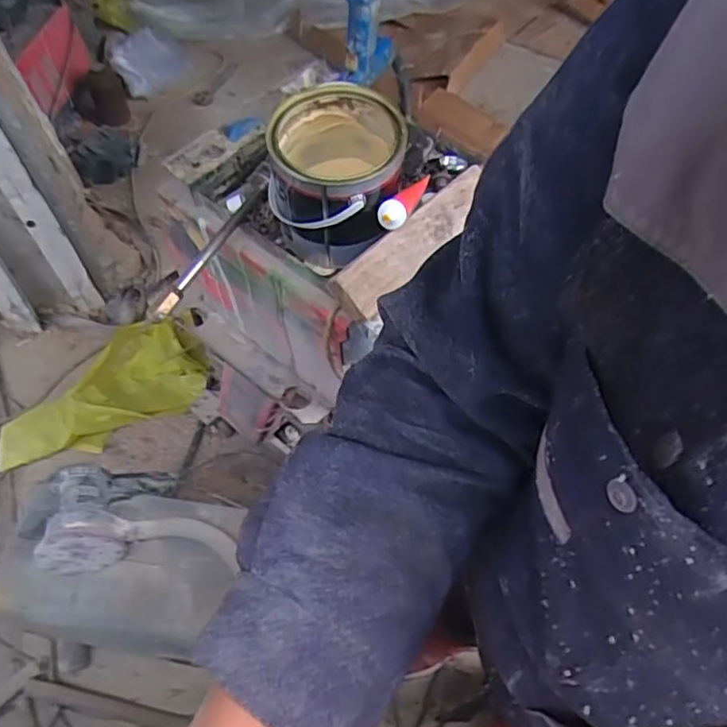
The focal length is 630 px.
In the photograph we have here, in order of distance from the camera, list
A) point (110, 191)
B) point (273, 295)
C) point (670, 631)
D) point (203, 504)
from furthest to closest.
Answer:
point (110, 191)
point (203, 504)
point (273, 295)
point (670, 631)

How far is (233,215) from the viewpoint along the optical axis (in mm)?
861

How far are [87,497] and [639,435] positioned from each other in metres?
1.063

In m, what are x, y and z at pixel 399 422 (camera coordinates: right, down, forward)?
(0.019, 0.031, 0.335)

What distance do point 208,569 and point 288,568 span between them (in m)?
0.888

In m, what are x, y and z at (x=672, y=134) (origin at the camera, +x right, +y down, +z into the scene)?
(0.102, -0.075, 0.209)

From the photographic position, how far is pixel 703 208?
0.702ft

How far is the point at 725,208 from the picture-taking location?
210mm

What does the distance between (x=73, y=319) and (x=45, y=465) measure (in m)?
0.494

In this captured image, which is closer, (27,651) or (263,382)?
(263,382)

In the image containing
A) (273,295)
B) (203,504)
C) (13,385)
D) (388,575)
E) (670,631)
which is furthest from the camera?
(13,385)

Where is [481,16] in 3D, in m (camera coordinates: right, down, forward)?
(0.476, -1.409, 2.561)

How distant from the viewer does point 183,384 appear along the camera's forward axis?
169.3 cm

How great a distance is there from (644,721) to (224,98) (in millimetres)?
2756

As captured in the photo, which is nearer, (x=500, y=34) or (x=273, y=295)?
(x=273, y=295)

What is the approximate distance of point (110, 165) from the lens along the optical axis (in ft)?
7.233

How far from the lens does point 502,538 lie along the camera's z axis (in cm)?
36.6

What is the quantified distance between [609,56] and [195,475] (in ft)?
4.837

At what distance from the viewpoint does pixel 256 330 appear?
1.061m

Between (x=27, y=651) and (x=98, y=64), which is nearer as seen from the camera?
(x=27, y=651)

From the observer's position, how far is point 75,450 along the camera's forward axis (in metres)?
1.623

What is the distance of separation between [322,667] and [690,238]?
9.13 inches

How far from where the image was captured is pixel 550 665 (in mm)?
309
